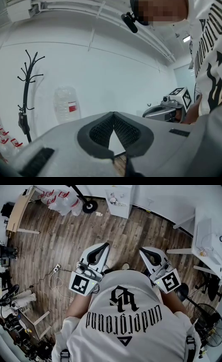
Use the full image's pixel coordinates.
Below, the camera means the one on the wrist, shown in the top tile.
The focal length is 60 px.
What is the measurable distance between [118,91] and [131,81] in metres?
0.396

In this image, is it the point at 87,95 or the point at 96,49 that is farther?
the point at 96,49

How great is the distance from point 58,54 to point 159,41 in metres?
2.632

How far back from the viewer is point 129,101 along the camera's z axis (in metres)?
1.234

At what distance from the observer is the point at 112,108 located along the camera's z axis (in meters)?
1.065

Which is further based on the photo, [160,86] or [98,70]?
[160,86]

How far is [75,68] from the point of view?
2.947 feet

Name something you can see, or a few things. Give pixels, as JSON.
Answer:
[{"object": "large water bottle", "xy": [67, 104]}, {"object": "coat stand", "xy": [27, 87]}]

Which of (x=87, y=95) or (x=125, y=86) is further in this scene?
(x=125, y=86)

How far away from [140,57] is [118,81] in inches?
44.50

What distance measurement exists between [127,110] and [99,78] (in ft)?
2.630

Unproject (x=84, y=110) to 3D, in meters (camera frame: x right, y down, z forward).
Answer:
(-0.392, 0.325, 0.884)

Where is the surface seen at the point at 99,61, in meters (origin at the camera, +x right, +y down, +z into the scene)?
(-0.217, -0.492, 1.073)

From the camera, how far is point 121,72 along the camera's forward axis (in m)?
1.235

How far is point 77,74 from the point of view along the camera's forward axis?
904mm

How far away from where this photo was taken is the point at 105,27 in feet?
4.022

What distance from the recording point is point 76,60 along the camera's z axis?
2.992ft

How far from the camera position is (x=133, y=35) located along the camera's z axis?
1654mm
